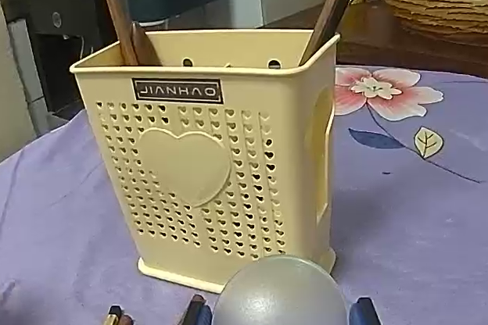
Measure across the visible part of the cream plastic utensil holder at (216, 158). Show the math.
Actual size: about 16.7 cm
Edges: (204, 31), (209, 290)
Size in the image = sqrt((209 - 204)^2 + (290 - 31)^2) = 259 px
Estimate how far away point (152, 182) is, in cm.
27.7
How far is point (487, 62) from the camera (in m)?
0.655
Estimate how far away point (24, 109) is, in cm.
103.9
